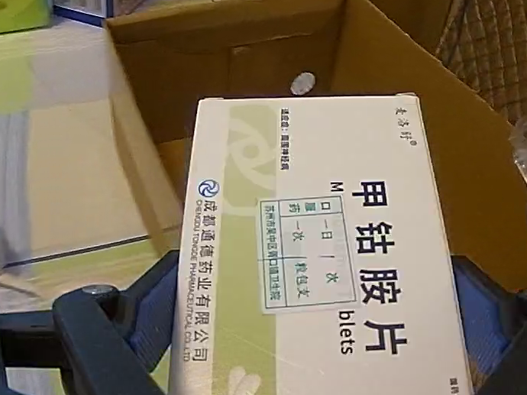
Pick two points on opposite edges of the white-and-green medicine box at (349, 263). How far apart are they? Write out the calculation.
Actual size ≈ 6.7 cm
Endpoints: (180, 259), (450, 266)
Apparent size = √((450 - 180)² + (266 - 259)²) = 270 px
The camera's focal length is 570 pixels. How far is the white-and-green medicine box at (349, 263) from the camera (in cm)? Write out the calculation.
Distance from the camera = focal length · actual size / apparent size = 570 · 6.7 / 270 = 14.1 cm
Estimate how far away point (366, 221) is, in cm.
14.5
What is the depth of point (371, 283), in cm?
13.3
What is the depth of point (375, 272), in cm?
13.5
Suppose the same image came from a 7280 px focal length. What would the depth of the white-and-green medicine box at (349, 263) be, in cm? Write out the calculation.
Distance from the camera = focal length · actual size / apparent size = 7280 · 6.7 / 270 = 180.7 cm
